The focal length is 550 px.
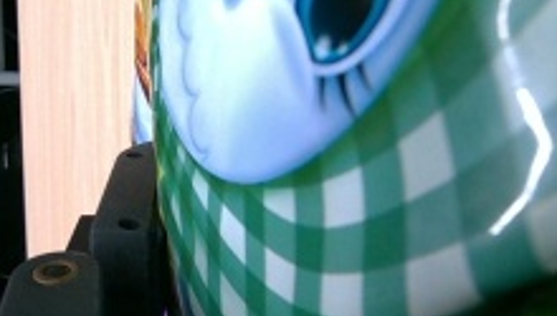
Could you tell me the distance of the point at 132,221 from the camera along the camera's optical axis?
0.300 ft

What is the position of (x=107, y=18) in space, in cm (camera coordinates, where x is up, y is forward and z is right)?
(9.1, 35.6, -11.3)

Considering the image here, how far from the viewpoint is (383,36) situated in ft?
0.181

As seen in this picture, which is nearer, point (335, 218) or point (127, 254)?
point (335, 218)

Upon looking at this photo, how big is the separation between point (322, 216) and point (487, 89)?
2.1 cm

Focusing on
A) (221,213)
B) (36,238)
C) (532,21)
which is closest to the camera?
(532,21)

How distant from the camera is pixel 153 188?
10.2 cm

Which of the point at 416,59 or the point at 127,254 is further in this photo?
the point at 127,254

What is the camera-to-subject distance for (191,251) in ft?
0.263

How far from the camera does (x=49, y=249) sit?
0.455 meters

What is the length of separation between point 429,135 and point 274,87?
20mm

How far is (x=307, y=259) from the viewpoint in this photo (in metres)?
0.063

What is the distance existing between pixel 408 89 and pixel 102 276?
52 mm

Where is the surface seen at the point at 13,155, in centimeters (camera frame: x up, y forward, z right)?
(1.0, 184.8, -93.4)

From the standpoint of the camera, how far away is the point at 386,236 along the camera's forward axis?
56 mm

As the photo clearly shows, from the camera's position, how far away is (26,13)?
46.0cm

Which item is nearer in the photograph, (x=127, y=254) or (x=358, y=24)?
(x=358, y=24)

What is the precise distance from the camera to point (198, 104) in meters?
0.076

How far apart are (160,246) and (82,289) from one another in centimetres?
2.2

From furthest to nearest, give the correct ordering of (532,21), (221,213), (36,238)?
(36,238), (221,213), (532,21)

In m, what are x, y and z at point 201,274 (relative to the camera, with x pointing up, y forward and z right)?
(-0.017, 0.078, -0.011)
